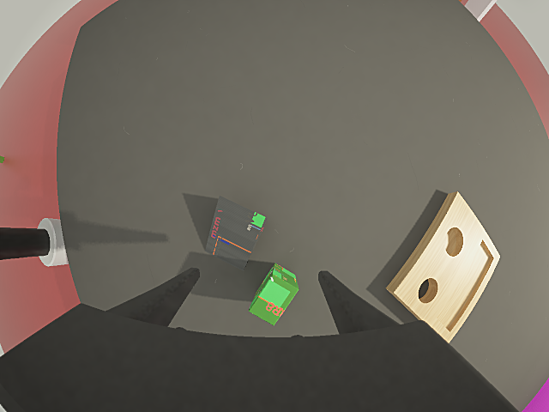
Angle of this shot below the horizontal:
84 degrees
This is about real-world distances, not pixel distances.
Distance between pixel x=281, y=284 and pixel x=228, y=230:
9 centimeters
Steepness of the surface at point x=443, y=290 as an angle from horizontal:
0 degrees
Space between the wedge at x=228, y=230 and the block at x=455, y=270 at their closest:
17 centimeters
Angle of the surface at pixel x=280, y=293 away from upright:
90 degrees
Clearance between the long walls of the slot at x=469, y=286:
5 centimeters
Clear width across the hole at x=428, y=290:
3 centimeters
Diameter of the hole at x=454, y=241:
4 centimeters
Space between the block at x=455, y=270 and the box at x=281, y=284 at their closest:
12 centimeters
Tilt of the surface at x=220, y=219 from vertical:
61 degrees
